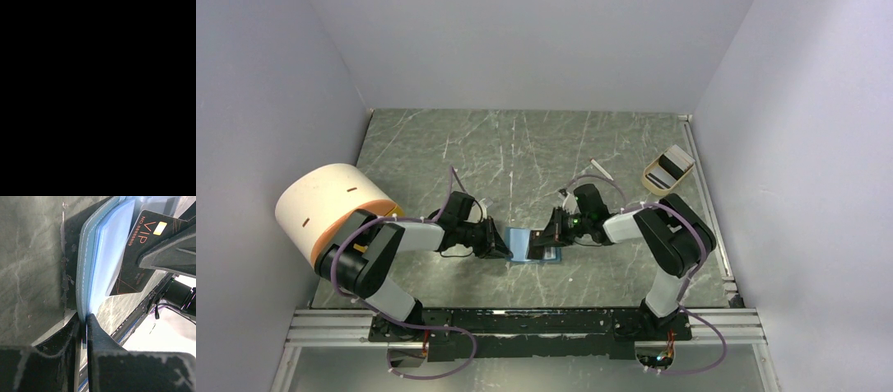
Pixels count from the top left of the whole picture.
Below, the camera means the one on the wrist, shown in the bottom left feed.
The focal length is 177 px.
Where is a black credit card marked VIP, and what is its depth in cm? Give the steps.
Position in the image: (136, 249)
Endpoints: (111, 295), (166, 215)
Span in pixels = sqrt((166 - 111)**2 + (295 - 215)**2) = 97 px
Real span ~ 8.7 cm
Depth = focal length * real span / span in pixels = 177 * 8.7 / 97 = 15.9 cm
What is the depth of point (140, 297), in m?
0.344
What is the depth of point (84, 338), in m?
0.128
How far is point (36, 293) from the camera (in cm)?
10.7
